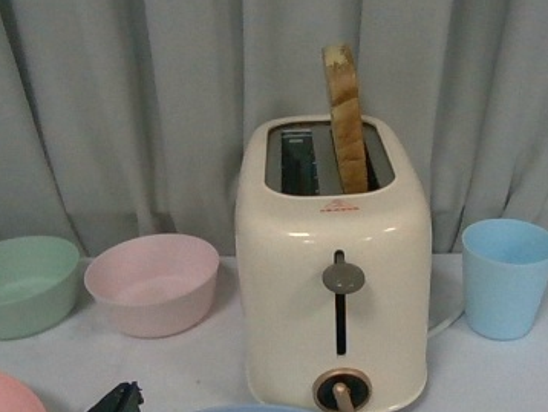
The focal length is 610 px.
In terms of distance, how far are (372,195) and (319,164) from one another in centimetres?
7.4

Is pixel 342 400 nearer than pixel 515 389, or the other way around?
pixel 342 400

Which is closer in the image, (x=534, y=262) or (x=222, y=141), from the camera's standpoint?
(x=534, y=262)

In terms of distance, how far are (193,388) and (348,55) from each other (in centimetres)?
27.2

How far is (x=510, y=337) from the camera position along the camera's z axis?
1.613ft

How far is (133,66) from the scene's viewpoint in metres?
0.533

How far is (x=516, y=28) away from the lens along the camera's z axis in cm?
48.3

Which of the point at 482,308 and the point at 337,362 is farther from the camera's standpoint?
the point at 482,308

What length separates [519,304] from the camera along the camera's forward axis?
18.48 inches

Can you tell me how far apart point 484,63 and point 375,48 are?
3.88 inches

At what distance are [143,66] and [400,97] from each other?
0.724 ft

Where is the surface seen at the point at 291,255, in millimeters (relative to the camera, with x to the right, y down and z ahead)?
(11, 29, 362)

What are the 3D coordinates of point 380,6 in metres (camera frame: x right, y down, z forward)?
(0.084, -0.155, 0.483)

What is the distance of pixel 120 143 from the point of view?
0.556 m

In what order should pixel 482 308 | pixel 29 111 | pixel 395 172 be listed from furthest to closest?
1. pixel 29 111
2. pixel 482 308
3. pixel 395 172

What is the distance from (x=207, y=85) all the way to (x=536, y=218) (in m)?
0.339

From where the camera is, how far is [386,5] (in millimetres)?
481

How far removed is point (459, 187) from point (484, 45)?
0.134m

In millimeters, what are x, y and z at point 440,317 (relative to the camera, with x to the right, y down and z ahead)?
(146, 98, 524)

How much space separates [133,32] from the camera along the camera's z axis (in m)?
0.522

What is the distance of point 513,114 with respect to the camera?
1.714 feet

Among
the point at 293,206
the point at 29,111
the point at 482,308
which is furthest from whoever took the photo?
the point at 29,111

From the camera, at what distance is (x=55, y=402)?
1.533 feet
